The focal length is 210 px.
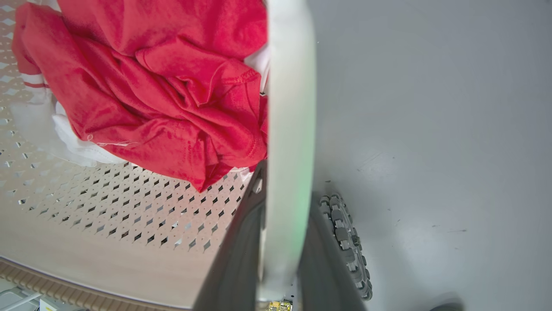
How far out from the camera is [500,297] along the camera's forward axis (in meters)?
0.51

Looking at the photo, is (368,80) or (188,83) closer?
(188,83)

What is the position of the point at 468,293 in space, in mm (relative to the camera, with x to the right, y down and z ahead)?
(504, 362, 521)

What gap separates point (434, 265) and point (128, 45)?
0.71 meters

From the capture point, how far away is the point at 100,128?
0.18m

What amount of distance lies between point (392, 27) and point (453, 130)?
224 mm

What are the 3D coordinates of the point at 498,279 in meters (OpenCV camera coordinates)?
(0.553, 0.310, 0.488)

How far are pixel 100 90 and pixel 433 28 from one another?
0.47m

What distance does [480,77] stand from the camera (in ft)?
1.17

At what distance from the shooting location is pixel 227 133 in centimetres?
18.2

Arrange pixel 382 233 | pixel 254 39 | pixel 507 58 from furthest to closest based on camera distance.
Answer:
1. pixel 382 233
2. pixel 507 58
3. pixel 254 39

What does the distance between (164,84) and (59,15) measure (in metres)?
0.10

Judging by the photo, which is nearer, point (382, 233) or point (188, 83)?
point (188, 83)

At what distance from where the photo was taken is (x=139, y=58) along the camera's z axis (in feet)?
0.54

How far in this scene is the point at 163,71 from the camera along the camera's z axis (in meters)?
0.17

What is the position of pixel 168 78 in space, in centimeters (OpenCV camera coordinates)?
(-8.5, -6.0, 17.1)

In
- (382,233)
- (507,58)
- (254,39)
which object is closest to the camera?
(254,39)

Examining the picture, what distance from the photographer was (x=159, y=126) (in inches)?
6.93

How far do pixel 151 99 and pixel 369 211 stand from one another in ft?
1.60

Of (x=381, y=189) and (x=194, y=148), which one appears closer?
(x=194, y=148)

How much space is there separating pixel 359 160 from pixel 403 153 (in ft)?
0.28

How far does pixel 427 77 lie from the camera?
37.4 centimetres

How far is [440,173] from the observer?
1.404 ft
